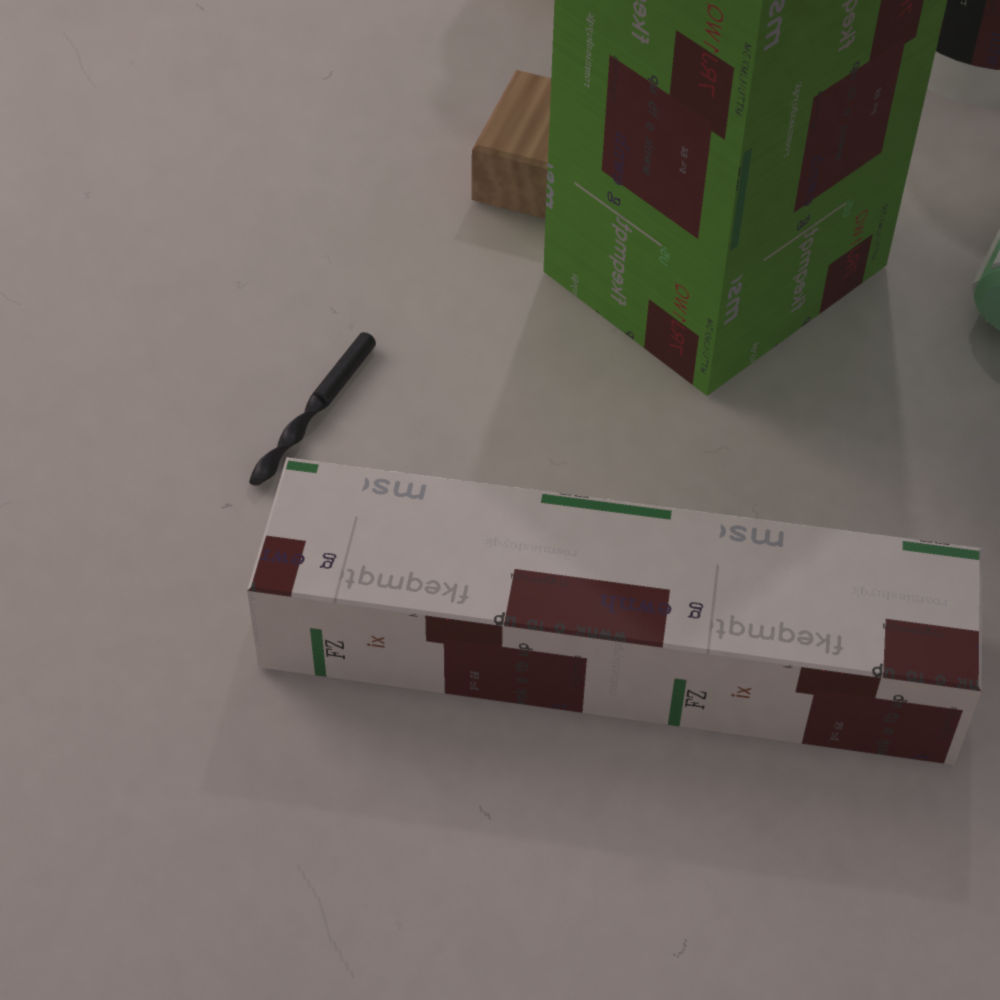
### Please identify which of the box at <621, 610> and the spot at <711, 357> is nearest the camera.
The box at <621, 610>

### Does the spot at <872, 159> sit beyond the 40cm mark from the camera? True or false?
True

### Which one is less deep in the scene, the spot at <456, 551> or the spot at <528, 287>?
The spot at <456, 551>

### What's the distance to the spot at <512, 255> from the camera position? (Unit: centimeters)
58.7cm

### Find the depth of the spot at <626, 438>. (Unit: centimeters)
54.2cm

